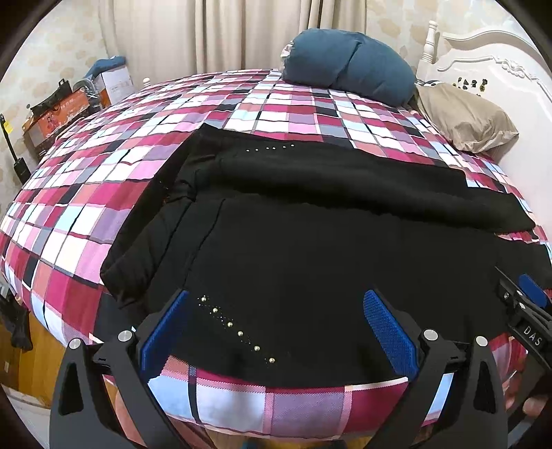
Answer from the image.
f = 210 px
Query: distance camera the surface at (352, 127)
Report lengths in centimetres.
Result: 43.3 cm
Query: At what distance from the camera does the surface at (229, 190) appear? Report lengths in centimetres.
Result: 25.3 cm
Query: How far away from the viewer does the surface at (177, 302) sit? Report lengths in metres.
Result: 0.095 m
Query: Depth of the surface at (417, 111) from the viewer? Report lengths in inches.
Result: 23.5 in
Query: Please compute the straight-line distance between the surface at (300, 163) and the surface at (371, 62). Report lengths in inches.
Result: 25.9 in
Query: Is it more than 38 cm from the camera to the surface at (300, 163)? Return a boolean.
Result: False
